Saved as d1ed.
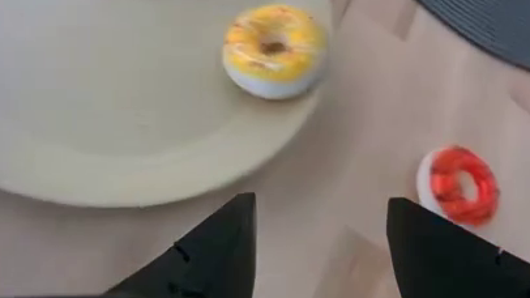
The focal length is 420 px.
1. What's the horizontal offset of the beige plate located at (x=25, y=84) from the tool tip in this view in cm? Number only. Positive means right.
-11.8
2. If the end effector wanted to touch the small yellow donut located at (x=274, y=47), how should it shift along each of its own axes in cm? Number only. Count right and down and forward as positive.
(-1.8, -2.8, 10.9)
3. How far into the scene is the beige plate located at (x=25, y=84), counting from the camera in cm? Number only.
17.0
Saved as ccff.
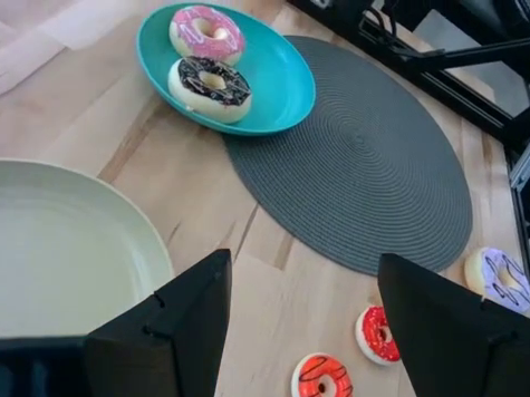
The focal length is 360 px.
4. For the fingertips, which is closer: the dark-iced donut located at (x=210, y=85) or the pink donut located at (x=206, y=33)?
dark-iced donut
